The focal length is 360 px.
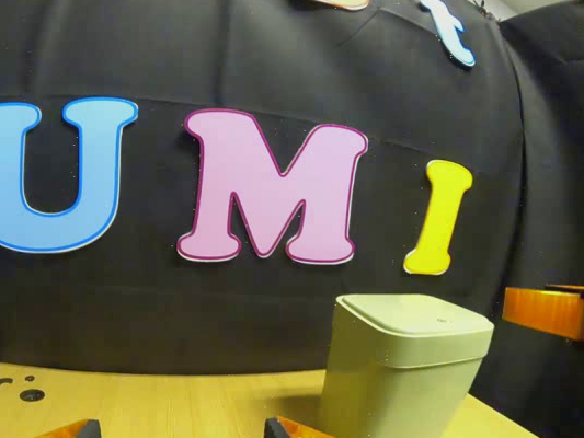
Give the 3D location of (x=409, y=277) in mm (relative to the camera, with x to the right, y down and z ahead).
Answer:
(271, 135, 756)

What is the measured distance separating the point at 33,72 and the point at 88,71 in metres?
0.11

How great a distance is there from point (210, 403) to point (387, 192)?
0.60 metres

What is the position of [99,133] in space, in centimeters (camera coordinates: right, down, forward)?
(-32.3, -18.6, 53.6)

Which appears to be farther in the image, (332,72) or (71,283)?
(332,72)

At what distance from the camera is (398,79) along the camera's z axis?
0.70 meters

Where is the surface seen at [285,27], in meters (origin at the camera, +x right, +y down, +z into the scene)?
(0.025, -0.454, 0.644)

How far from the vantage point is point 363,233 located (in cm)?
71.3

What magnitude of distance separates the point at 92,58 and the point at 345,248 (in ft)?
2.10

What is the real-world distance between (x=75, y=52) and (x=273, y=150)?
0.43 meters

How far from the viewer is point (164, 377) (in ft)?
2.16

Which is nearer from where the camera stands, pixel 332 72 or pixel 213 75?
pixel 213 75

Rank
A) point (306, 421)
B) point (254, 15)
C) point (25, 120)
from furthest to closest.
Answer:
point (254, 15) → point (306, 421) → point (25, 120)

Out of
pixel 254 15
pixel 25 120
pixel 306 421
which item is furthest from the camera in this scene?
pixel 254 15

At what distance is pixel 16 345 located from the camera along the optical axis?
0.52 meters

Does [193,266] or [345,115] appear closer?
[193,266]

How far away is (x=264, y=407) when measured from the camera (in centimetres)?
59.7

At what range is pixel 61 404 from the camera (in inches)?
18.03

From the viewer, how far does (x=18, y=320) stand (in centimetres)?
51.3

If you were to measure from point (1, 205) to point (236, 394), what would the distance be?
2.089ft

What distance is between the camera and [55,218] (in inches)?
20.23

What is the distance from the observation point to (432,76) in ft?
2.32

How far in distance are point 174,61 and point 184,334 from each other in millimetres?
611
